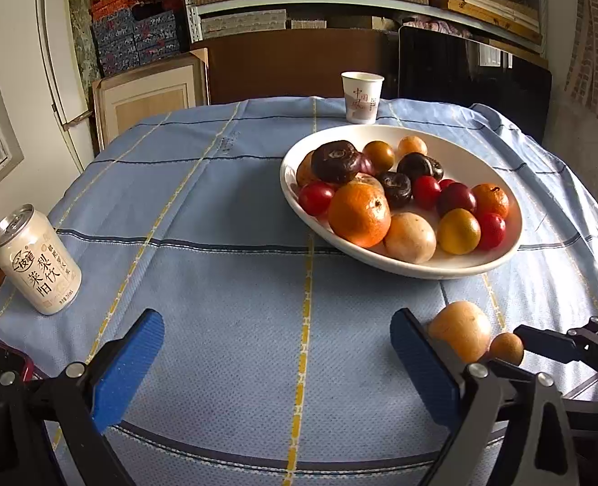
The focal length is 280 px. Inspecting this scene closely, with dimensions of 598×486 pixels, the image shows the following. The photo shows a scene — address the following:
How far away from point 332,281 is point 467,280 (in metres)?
0.12

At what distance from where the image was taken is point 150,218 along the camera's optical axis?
27.0 cm

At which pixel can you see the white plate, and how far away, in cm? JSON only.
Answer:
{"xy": [502, 253], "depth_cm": 18.6}

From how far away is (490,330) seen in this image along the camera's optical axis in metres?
0.15

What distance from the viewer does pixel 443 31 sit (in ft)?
3.00

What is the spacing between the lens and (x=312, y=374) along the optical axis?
16.0 centimetres

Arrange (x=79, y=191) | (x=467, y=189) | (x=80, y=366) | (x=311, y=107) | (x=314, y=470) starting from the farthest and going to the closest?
(x=311, y=107) > (x=79, y=191) > (x=467, y=189) > (x=314, y=470) > (x=80, y=366)

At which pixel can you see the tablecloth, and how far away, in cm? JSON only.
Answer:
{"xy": [234, 217], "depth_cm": 26.8}

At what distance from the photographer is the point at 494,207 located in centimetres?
21.5

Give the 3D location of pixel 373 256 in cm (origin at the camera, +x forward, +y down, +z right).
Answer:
(18.0, 0.9, 4.9)

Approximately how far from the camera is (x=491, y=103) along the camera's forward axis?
1012 mm

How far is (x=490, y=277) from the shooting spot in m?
0.21

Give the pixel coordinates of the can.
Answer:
(36, 260)

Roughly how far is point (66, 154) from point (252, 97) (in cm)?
98.2

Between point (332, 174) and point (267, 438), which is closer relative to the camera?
point (267, 438)

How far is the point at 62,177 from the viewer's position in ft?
3.18

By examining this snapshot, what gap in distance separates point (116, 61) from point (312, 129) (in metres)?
1.40

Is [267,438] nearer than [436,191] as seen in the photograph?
Yes

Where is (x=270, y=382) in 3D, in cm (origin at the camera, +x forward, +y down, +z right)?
(15.6, 8.6, -1.6)

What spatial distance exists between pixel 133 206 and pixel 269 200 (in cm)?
16.4
